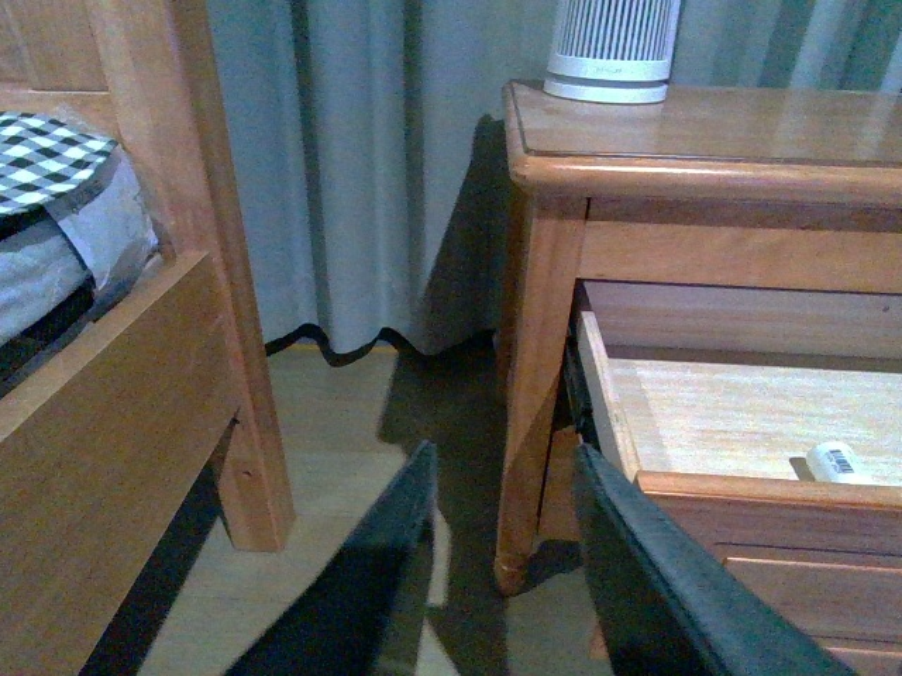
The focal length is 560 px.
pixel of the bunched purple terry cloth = Bunched purple terry cloth not visible
pixel of the bottle = column 849, row 462
